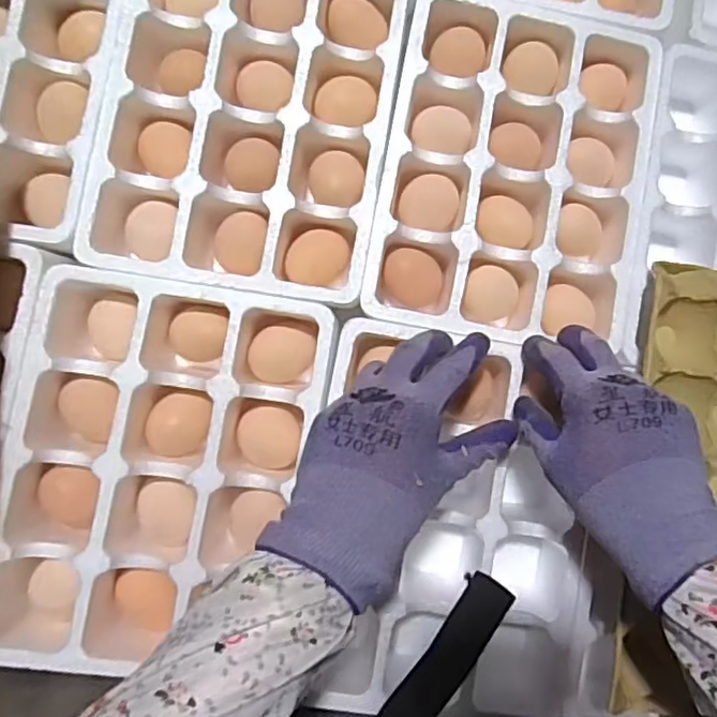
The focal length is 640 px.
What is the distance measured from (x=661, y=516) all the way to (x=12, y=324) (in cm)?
40.0

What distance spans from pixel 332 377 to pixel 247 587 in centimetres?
14.8

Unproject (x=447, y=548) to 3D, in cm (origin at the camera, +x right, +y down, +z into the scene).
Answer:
(7.1, 13.9, 48.7)

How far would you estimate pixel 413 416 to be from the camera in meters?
0.34

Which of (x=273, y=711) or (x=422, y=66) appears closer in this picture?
(x=273, y=711)

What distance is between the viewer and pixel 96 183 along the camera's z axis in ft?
1.44

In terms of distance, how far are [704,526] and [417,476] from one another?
0.472ft

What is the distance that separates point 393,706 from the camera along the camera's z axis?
41.2cm

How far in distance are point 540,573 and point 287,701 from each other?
0.742ft

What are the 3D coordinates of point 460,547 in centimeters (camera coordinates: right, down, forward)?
(8.1, 13.9, 48.8)

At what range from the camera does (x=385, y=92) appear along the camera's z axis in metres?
0.43

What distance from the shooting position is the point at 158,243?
46.7 cm

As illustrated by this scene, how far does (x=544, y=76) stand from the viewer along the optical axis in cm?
45.6

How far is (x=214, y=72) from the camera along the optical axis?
0.43m

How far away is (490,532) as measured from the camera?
42.3 centimetres

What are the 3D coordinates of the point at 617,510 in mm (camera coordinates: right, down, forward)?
(132, 75, 311)

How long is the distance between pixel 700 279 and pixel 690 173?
0.13m

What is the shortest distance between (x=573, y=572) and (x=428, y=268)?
0.23 meters

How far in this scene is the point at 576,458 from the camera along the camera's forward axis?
330mm
